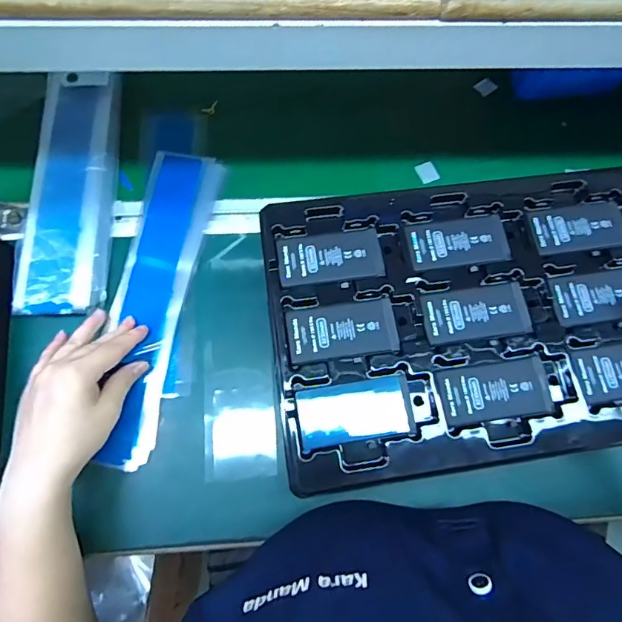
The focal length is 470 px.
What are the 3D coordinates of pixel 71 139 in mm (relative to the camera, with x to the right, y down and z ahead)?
(-251, -180, 493)

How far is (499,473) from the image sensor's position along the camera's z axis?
43.7 centimetres

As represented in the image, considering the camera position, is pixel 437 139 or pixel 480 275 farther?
pixel 437 139

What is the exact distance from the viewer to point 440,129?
0.552 metres

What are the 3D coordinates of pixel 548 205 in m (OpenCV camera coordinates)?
(0.206, -0.092, 0.399)

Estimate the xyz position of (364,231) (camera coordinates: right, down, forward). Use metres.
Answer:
(0.046, -0.067, 0.392)

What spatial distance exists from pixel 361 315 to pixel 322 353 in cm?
4.4

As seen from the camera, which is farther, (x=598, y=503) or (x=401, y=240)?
(x=598, y=503)

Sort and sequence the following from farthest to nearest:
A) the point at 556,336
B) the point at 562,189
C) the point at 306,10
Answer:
the point at 562,189 → the point at 556,336 → the point at 306,10

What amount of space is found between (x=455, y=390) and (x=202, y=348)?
241 mm

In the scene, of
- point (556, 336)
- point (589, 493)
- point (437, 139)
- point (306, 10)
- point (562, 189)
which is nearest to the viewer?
point (306, 10)

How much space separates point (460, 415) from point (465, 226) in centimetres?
15.7

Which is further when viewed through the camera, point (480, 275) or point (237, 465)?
point (237, 465)

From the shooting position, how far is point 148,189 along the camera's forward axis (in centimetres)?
50.6

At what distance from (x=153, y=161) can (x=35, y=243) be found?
15.1 cm

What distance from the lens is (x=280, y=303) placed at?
367 mm

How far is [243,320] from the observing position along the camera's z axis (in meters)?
0.475

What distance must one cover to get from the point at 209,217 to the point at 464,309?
282 millimetres

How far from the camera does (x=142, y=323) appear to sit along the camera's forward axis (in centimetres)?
46.0

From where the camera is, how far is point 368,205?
1.276 feet

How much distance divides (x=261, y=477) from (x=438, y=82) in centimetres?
48.1

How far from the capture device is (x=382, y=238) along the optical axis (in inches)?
15.42

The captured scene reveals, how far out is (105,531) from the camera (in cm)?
40.4
